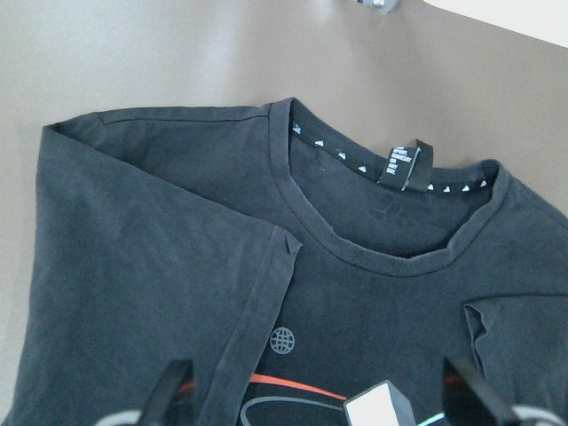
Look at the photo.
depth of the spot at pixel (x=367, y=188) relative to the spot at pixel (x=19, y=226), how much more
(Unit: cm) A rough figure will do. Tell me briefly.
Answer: Around 7 cm, I think.
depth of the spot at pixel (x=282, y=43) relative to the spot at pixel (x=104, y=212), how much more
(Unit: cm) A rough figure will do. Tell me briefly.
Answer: Around 6 cm, I think.
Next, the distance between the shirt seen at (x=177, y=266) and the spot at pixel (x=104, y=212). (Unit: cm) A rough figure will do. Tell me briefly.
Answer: Around 6 cm, point to point.
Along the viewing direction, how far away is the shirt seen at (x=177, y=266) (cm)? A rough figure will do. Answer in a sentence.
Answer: I'd estimate 27 cm.
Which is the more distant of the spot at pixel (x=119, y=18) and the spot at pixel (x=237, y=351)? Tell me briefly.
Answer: The spot at pixel (x=119, y=18).
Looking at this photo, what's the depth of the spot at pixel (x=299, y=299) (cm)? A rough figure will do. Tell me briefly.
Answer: Depth: 28 cm.
